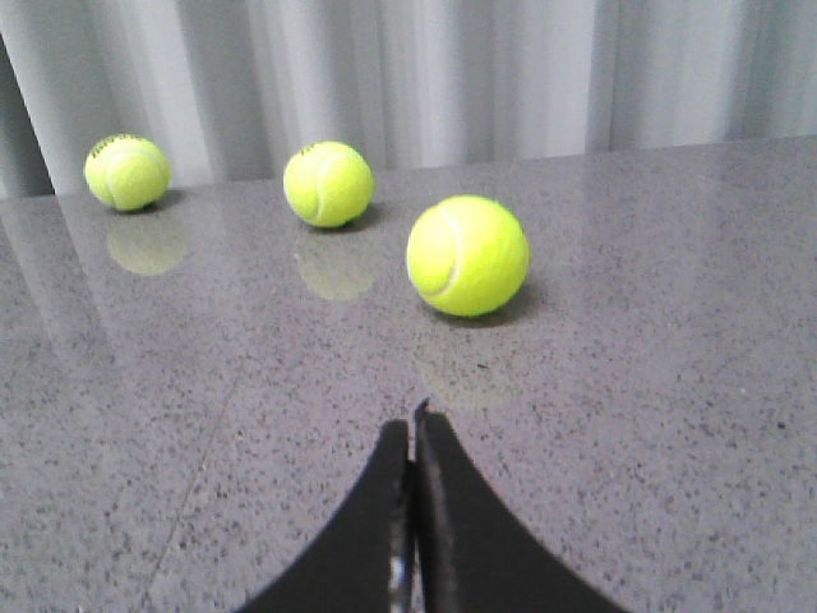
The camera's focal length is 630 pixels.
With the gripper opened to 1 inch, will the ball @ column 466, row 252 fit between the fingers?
No
